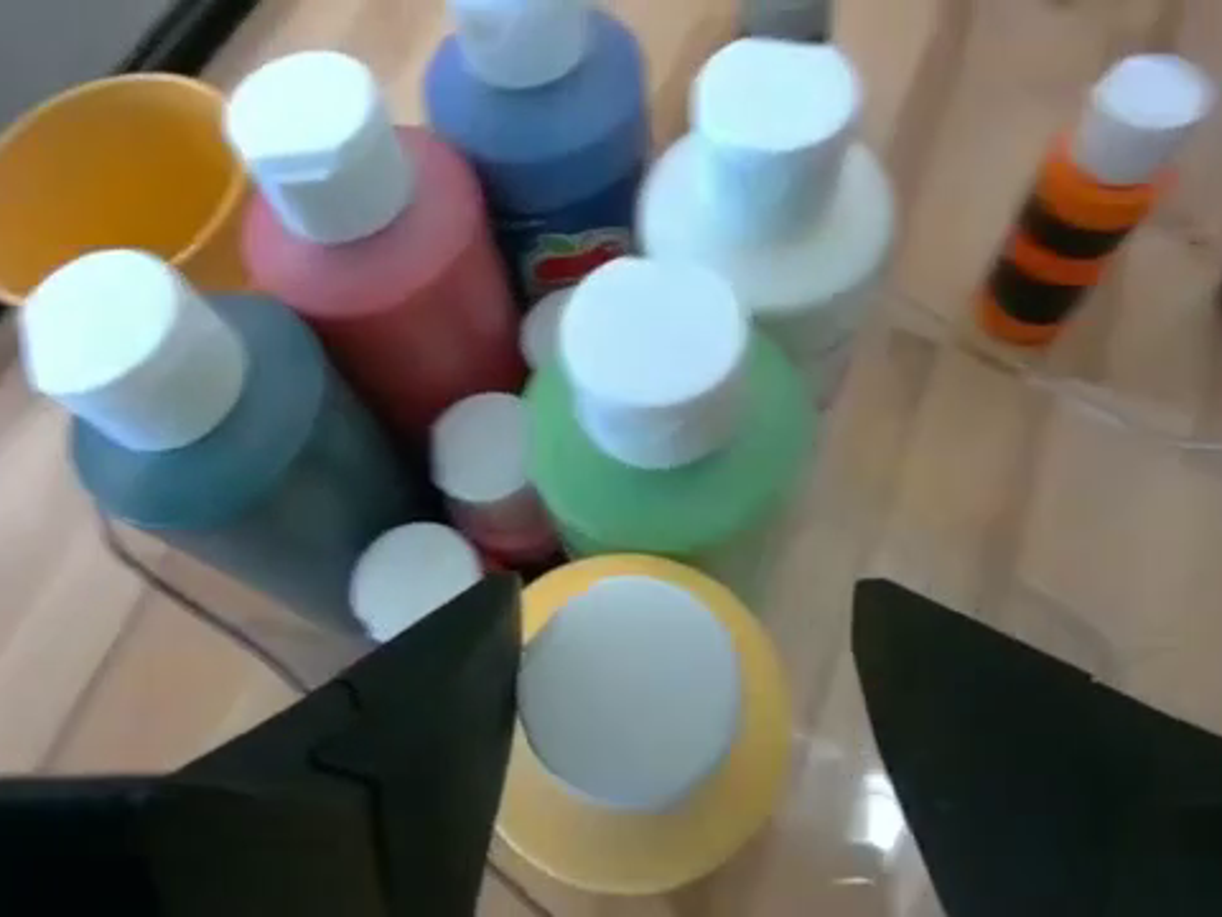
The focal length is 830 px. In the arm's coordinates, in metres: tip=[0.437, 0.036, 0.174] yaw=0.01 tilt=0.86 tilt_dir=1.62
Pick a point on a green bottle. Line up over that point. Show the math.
Green bottle: pixel (655, 419)
Where the gripper would land: (677, 787)
Gap right in the image ≈ -0.004 m
Gap up in the image ≈ 0.025 m
Image right, in the arm's axes = (cos(yaw), sin(yaw)) = (cos(0.01), sin(0.01)) = (1.000, 0.010)
Image up, in the arm's axes = (-sin(yaw), cos(yaw)) = (-0.010, 1.000)
Move = gap right × image right + gap up × image up = -0.004 × (1.000, 0.010) + 0.025 × (-0.010, 1.000) = (-0.004, 0.025) m
Goal = tip + move = (0.437, 0.036) + (-0.004, 0.025) = (0.433, 0.061) m
Distance to move = √((-0.004)² + 0.025²) = 0.025 m
Lined up before moving (within 0.02 m)? 0.025 ≥ 0.02, so no
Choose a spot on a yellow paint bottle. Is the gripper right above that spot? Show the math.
Yellow paint bottle: pixel (627, 701)
Where the gripper would land: (677, 787)
Gap right in the image ≈ -0.008 m
Gap up in the image ≈ -0.015 m, after correcting for the viewing angle (in raw pixels, the point is above the landing spot)
Image right, in the arm's axes = (cos(yaw), sin(yaw)) = (cos(0.01), sin(0.01)) = (1.000, 0.010)
Image up, in the arm's axes = (-sin(yaw), cos(yaw)) = (-0.010, 1.000)
Move = gap right × image right + gap up × image up = -0.008 × (1.000, 0.010) + (-0.015) × (-0.010, 1.000) = (-0.008, -0.015) m
Goal = tip + move = (0.437, 0.036) + (-0.008, -0.015) = (0.429, 0.021) m
Distance to move = √((-0.008)² + (-0.015)²) = 0.017 m
Lined up (within 0.02 m)? 0.017 < 0.02, so yes
